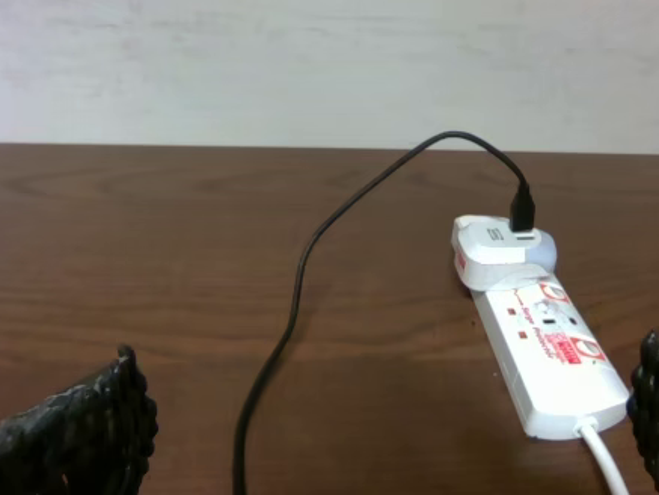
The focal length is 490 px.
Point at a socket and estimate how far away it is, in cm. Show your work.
Location: (543, 347)
Opposite edges: (503, 374), (595, 337)
Size in pixels = √((595 − 503)² + (374 − 337)²) = 99 px
Physical size ≈ 6.4 cm
Distance = focal length × physical size / size in pixels = 490 × 6.4 / 99 = 31.7 cm
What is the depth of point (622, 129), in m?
0.634
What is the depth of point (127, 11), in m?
0.517
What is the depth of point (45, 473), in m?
0.068
